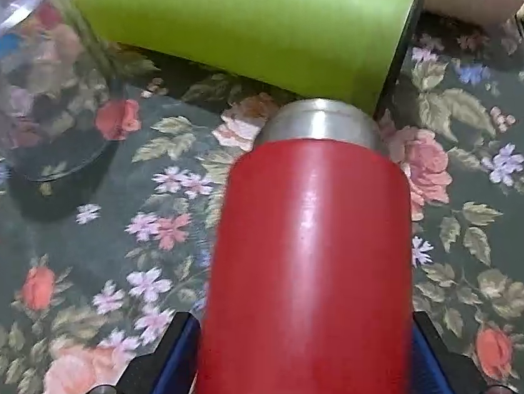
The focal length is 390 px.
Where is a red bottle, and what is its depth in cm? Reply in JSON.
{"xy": [302, 359], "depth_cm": 8.1}
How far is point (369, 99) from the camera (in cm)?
14.1
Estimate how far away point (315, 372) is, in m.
0.08
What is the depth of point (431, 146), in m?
0.17
